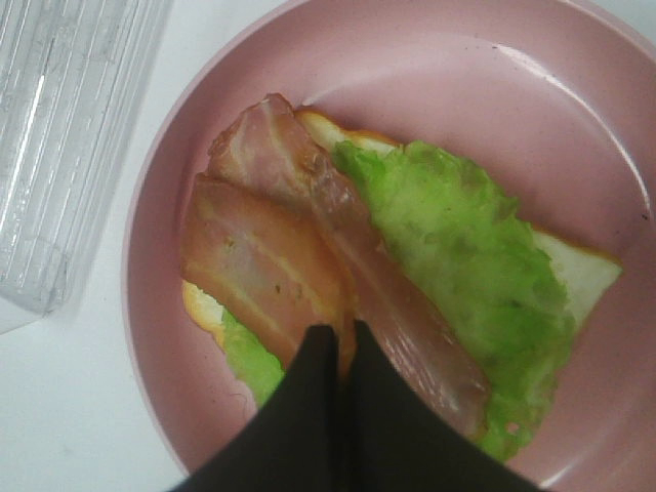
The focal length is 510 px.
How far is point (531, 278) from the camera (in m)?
0.154
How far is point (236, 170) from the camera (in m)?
0.185
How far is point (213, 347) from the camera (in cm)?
20.9
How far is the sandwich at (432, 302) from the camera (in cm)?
16.0
